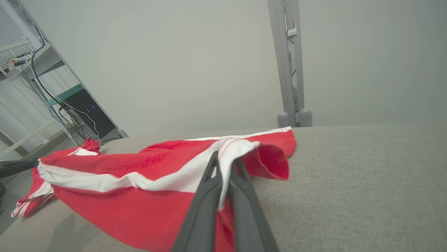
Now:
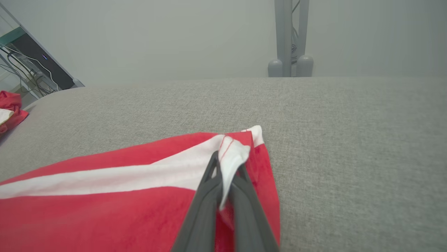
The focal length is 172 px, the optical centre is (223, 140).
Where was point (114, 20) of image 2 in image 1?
[163, 88]
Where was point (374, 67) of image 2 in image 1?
[359, 114]
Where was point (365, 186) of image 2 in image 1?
[333, 180]
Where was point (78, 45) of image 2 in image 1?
[129, 104]
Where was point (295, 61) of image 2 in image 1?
[298, 110]
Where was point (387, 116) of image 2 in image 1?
[347, 148]
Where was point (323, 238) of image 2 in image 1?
[314, 202]
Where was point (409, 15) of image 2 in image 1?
[375, 79]
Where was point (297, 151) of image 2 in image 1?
[300, 167]
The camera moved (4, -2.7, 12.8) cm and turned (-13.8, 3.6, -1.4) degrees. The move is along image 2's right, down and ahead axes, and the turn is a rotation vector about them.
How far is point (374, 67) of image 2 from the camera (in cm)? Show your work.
Same point in image 1: (359, 114)
Lens distortion: too large to triangulate
Depth by eye: about 38.8 cm
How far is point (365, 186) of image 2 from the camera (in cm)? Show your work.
Same point in image 1: (333, 180)
Lens distortion: small
With the camera's turn undone = (333, 180) rotated by (13.8, -3.6, 1.4) degrees = (315, 140)
Disparity in x = 315 - 365 = -50 px
Pixels from centre = 315 - 223 = 92 px
Depth = (focal length * move right - pixels from centre * move ahead) / disparity = (172 * 4 - 92 * 12.8) / (-50) = (688 - 1177.6) / (-50) = -489.6 / (-50) = 9.8 cm
